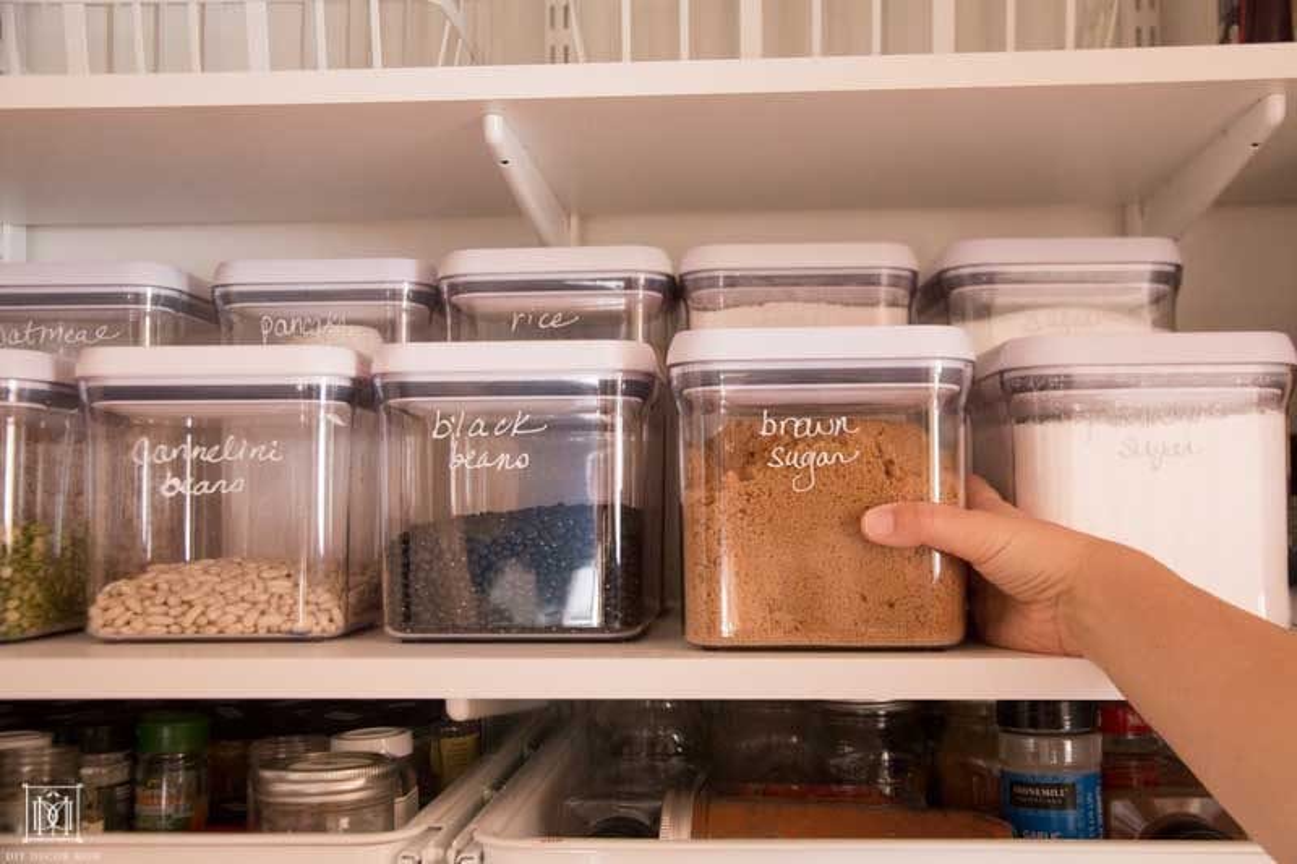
The span of the black cap on jar near x=1048, y=717 along its longest direction is 56 millimeters.
Seen from the camera, the white container lid near x=819, y=346 lies at a depth of 956 millimeters.
The small glass jar with metal lid near x=326, y=793 sits 974 millimeters from the camera.
